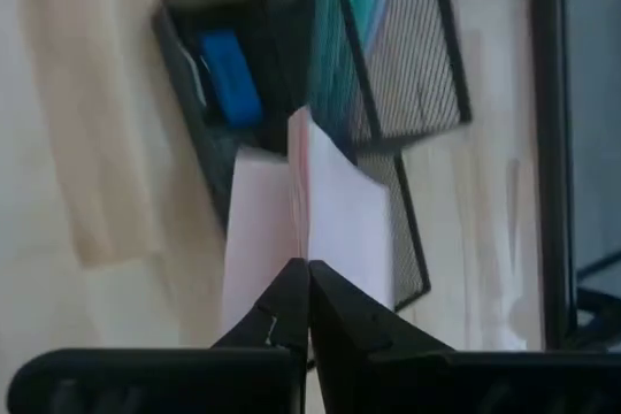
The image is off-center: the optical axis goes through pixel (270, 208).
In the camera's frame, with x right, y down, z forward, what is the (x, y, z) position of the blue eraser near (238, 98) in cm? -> [-1.8, -6.2, 20.7]
